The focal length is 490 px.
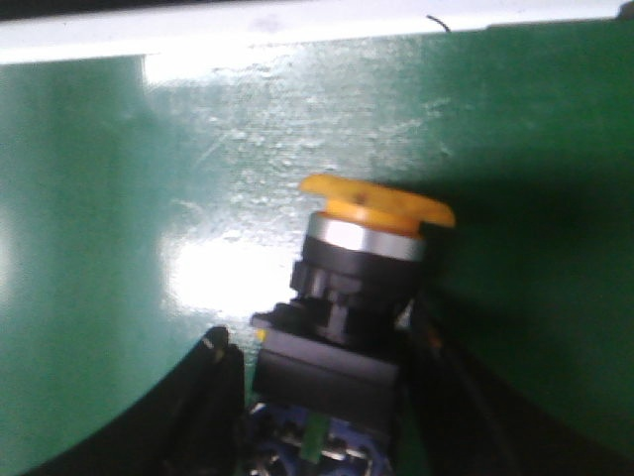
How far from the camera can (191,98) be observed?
0.483 feet

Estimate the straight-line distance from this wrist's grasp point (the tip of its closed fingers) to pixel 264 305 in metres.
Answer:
0.032

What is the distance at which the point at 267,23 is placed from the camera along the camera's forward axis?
0.482 ft

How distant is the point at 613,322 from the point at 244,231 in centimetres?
10.1

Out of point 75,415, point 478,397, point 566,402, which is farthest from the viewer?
point 75,415

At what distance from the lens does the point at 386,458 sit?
0.095 m

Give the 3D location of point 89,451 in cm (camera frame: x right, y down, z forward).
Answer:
(-3.0, 3.0, 6.5)

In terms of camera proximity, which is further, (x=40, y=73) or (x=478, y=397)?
(x=40, y=73)

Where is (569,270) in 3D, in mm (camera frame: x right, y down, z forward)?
(66, 11, 127)

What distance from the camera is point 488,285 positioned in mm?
131

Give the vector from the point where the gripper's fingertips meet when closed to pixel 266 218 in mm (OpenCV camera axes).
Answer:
(-17, -34, 25)

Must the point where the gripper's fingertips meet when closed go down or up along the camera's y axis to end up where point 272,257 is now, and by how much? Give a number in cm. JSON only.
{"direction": "up", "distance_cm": 2.3}

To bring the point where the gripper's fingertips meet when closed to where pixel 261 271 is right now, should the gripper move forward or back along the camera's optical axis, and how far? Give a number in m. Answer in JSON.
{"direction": "forward", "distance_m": 0.025}

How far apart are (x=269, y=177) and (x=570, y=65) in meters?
0.085

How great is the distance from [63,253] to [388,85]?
0.111 metres

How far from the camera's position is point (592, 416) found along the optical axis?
0.126 m

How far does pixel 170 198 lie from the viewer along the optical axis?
147 millimetres

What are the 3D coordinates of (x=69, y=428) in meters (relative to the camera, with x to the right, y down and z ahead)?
(-0.075, 0.062, 0.151)

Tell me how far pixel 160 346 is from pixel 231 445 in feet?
0.261

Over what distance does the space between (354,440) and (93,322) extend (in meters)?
0.095

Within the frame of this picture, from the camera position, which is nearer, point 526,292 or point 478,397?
point 478,397

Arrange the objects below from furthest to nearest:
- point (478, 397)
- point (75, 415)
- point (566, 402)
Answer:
point (75, 415)
point (566, 402)
point (478, 397)

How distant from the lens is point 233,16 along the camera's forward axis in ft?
0.489

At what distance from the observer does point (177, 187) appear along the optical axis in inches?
5.78

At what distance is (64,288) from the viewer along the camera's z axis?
0.503 ft

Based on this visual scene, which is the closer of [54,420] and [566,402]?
[566,402]

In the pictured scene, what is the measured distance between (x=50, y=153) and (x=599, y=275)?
16.4cm
